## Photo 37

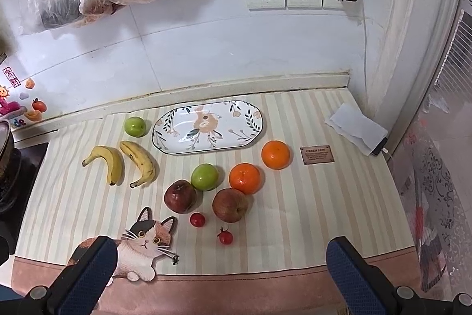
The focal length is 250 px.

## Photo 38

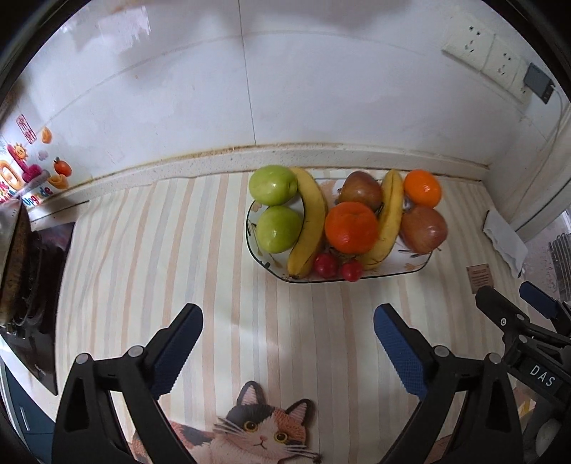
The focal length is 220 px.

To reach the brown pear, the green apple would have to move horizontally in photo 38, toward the right.
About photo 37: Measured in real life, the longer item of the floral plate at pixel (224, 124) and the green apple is the floral plate.
